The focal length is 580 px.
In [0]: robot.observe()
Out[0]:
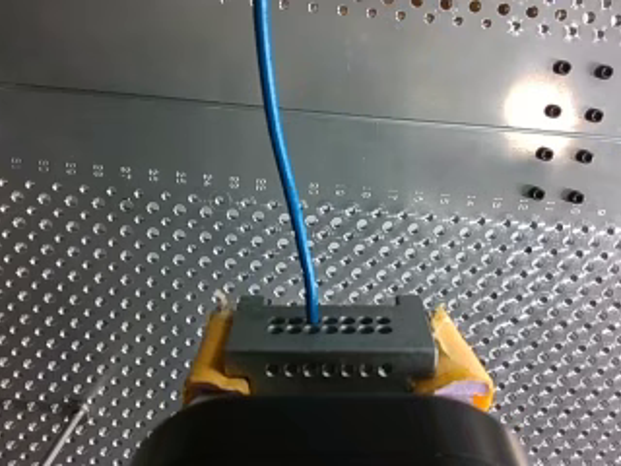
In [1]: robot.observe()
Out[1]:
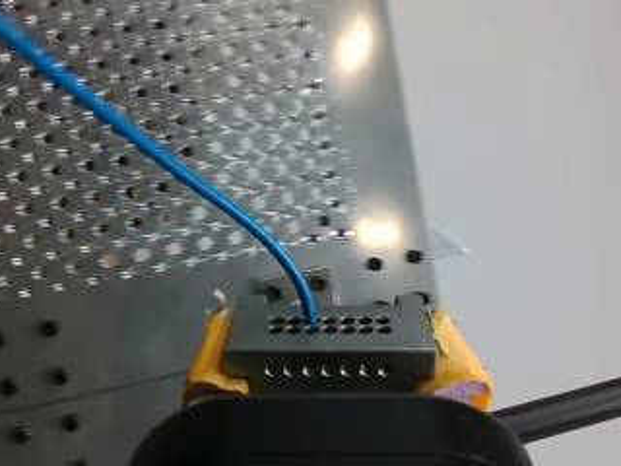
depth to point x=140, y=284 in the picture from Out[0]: 46.2 cm
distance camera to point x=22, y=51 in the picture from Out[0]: 41.5 cm
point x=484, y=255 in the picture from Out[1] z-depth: 44.0 cm
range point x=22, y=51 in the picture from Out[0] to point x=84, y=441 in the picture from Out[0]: 31.8 cm
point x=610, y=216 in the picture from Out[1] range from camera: 45.9 cm
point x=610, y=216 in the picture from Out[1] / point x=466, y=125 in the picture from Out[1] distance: 14.1 cm
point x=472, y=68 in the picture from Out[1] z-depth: 43.0 cm
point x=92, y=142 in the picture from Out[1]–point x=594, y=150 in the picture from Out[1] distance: 36.6 cm
